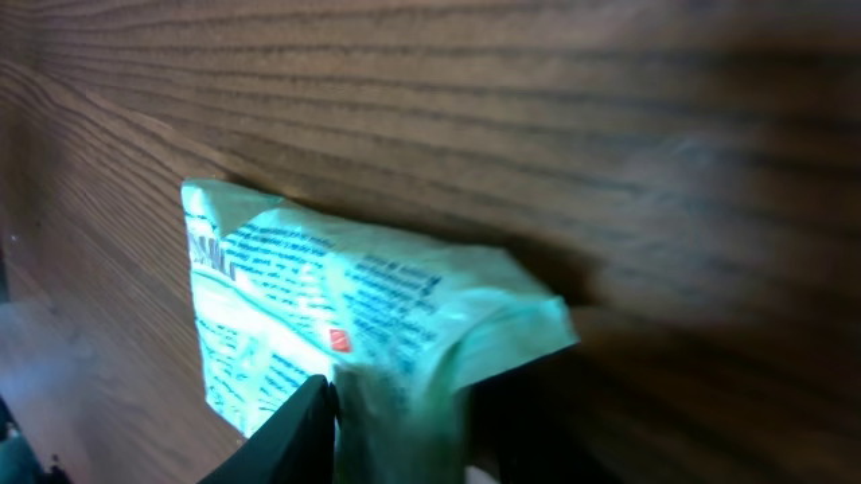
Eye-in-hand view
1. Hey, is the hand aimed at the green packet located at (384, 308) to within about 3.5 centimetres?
yep
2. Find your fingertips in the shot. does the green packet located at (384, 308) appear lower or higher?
higher
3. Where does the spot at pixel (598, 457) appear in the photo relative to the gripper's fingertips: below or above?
below
